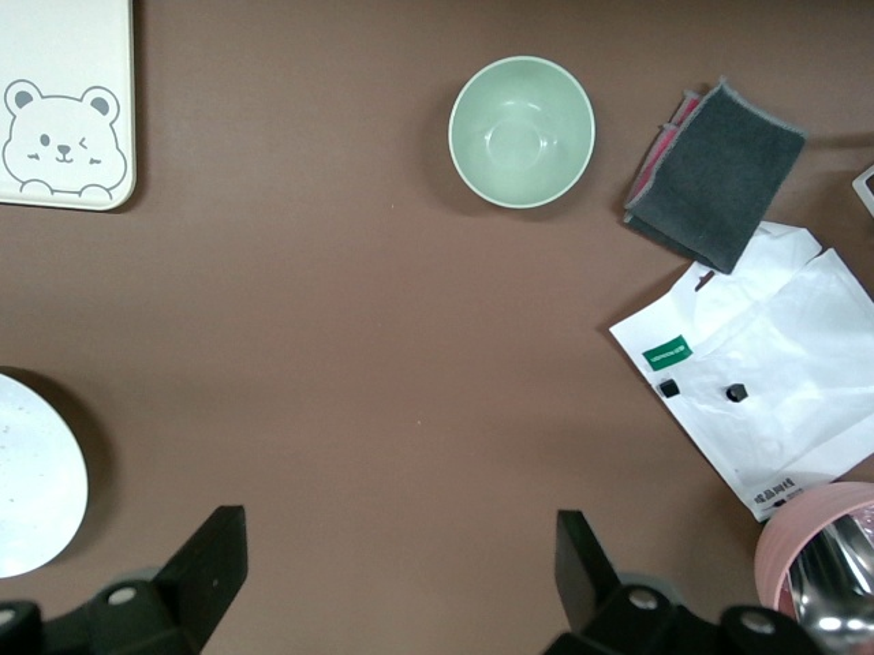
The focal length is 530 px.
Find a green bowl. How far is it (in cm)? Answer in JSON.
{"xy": [523, 119], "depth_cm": 47.4}
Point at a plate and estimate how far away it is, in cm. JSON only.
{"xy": [44, 478], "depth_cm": 53.8}
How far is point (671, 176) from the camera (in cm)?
47.7
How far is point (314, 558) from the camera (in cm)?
56.4
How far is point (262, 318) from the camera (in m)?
0.520
